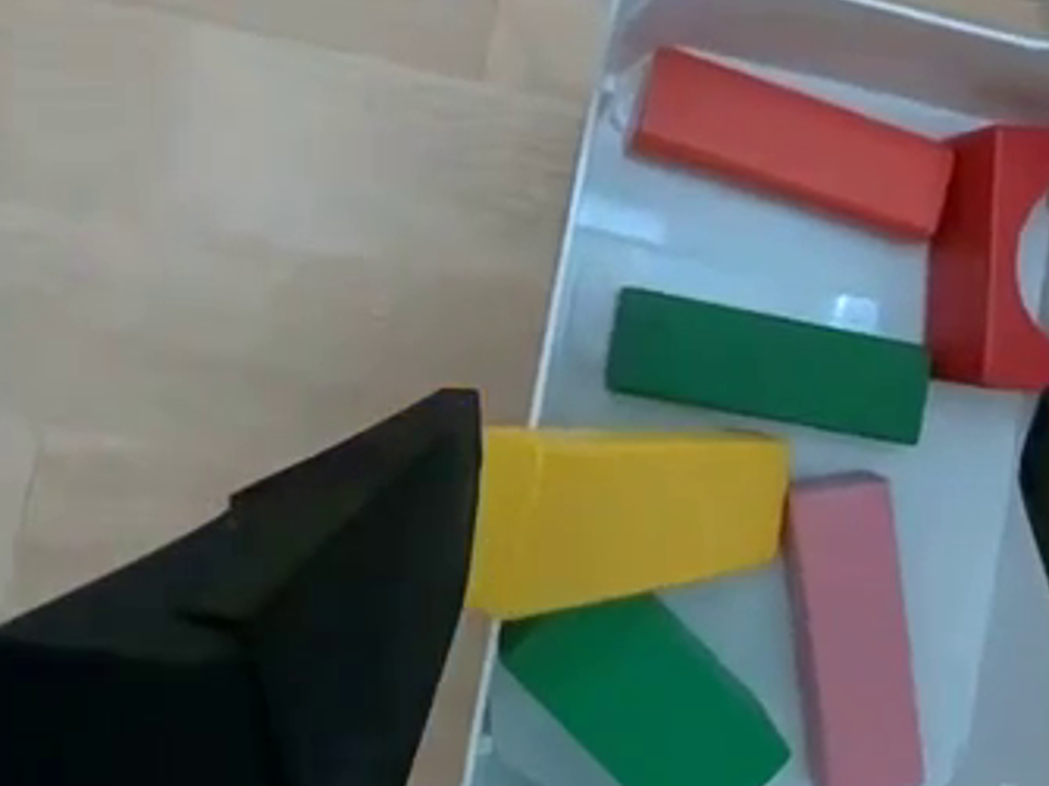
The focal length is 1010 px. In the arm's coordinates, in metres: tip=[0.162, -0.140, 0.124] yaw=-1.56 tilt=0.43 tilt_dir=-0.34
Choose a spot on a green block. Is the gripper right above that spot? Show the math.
Green block: pixel (709, 355)
Going straight down, the gripper lands at: (630, 353)
Gap right in the image: about 0.018 m
Gap up in the image: about -0.001 m
Image right, in the arm's axes = (cos(yaw), sin(yaw)) = (cos(-1.56), sin(-1.56)) = (0.011, -1.000)
Image up, in the arm's axes = (-sin(yaw), cos(yaw)) = (1.000, 0.011)
Move = gap right * image right + gap up * image up = 0.018 * (0.011, -1.000) + (-0.001) * (1.000, 0.011) = (-0.001, -0.018) m
Target = tip + move = (0.162, -0.140) + (-0.001, -0.018) = (0.161, -0.158) m
Length of the move = sqrt((-0.001)^2 + (-0.018)^2) = 0.018 m
Lined up (within 0.02 m)? 0.018 < 0.02, so yes
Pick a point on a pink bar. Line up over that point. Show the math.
Pink bar: pixel (840, 546)
Going straight down, the gripper lands at: (630, 353)
Gap right in the image: about 0.050 m
Gap up in the image: about -0.046 m
Image right, in the arm's axes = (cos(yaw), sin(yaw)) = (cos(-1.56), sin(-1.56)) = (0.011, -1.000)
Image up, in the arm's axes = (-sin(yaw), cos(yaw)) = (1.000, 0.011)
Move = gap right * image right + gap up * image up = 0.050 * (0.011, -1.000) + (-0.046) * (1.000, 0.011) = (-0.045, -0.051) m
Target = tip + move = (0.162, -0.140) + (-0.045, -0.051) = (0.117, -0.191) m
Length of the move = sqrt((-0.045)^2 + (-0.051)^2) = 0.068 m
Lined up before moving (within 0.02 m)? 0.068 >= 0.02, so no
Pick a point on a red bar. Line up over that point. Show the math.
Red bar: pixel (731, 123)
Going straight down, the gripper lands at: (630, 353)
Gap right in the image: about 0.024 m
Gap up in the image: about 0.053 m
Image right, in the arm's axes = (cos(yaw), sin(yaw)) = (cos(-1.56), sin(-1.56)) = (0.011, -1.000)
Image up, in the arm's axes = (-sin(yaw), cos(yaw)) = (1.000, 0.011)
Move = gap right * image right + gap up * image up = 0.024 * (0.011, -1.000) + 0.053 * (1.000, 0.011) = (0.053, -0.023) m
Target = tip + move = (0.162, -0.140) + (0.053, -0.023) = (0.215, -0.163) m
Length of the move = sqrt(0.053^2 + (-0.023)^2) = 0.058 m
Lined up before moving (within 0.02 m)? 0.058 >= 0.02, so no
